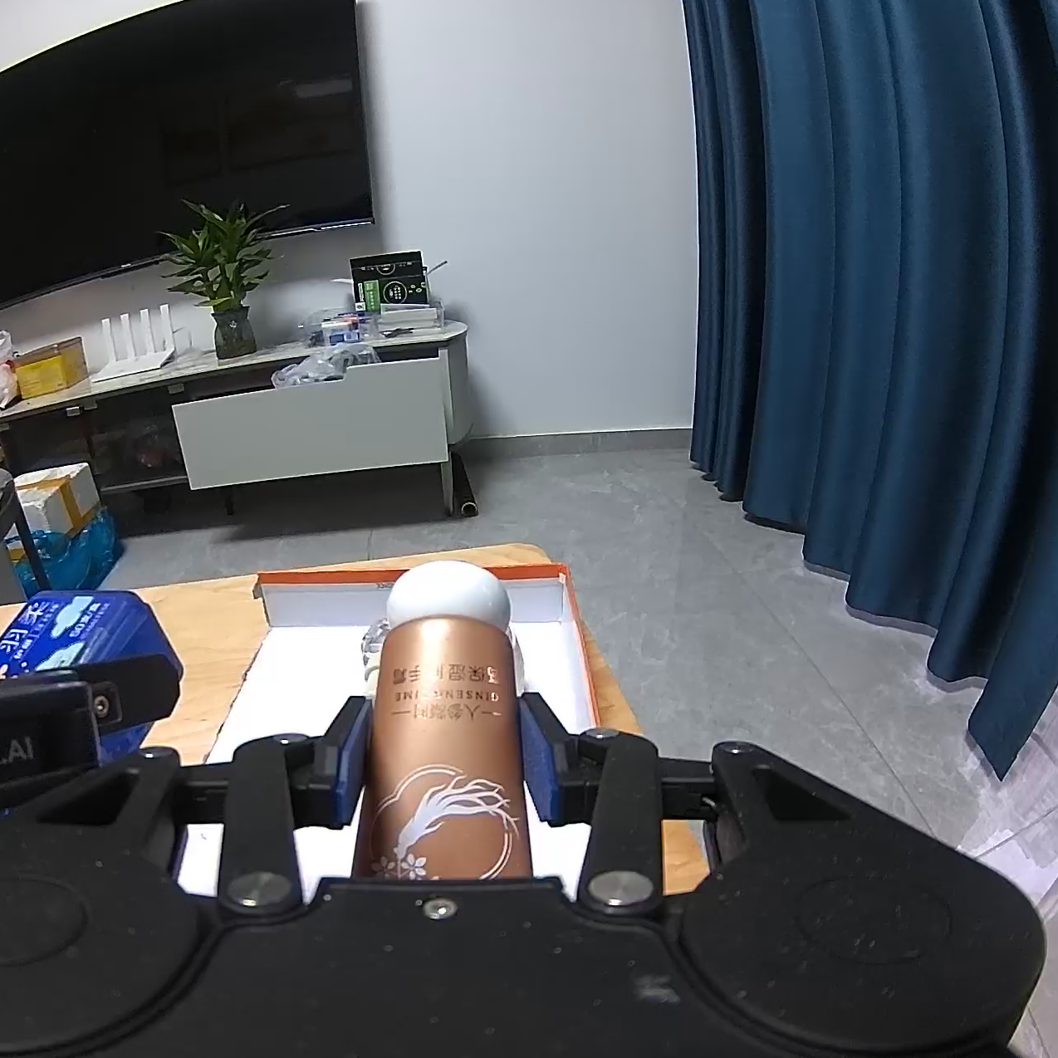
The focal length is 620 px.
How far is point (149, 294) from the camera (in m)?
1.529
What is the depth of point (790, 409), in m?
1.240
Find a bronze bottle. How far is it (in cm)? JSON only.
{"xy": [443, 800], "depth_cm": 11.0}
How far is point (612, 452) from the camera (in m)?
1.863
